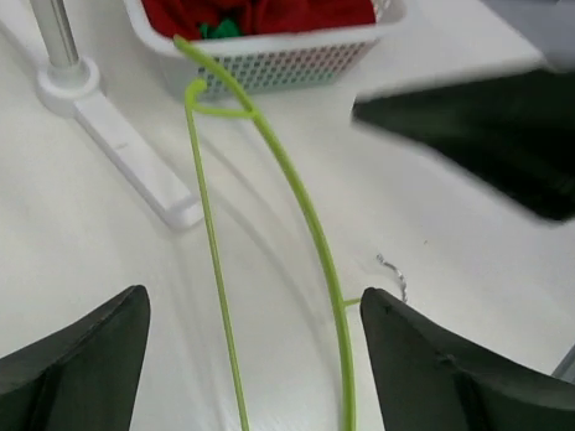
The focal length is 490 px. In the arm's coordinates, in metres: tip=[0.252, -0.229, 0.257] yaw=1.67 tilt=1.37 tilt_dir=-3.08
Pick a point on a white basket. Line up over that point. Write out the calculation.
White basket: pixel (295, 60)
Where the gripper would land: (200, 418)
Gap right in the picture ≈ 0.058 m
Gap up in the picture ≈ 0.303 m
Picture right, in the arm's axes = (cos(yaw), sin(yaw)) = (cos(1.67), sin(1.67)) = (-0.099, 0.995)
Picture up, in the arm's axes = (-sin(yaw), cos(yaw)) = (-0.995, -0.099)
Move = gap right × picture right + gap up × picture up = 0.058 × (-0.099, 0.995) + 0.303 × (-0.995, -0.099) = (-0.307, 0.028) m
Goal = tip + move = (0.252, -0.229) + (-0.307, 0.028) = (-0.055, -0.201) m
Length of the move = √((-0.307)² + 0.028²) = 0.308 m
Already lined up (within 0.02 m)? 0.308 ≥ 0.02, so no
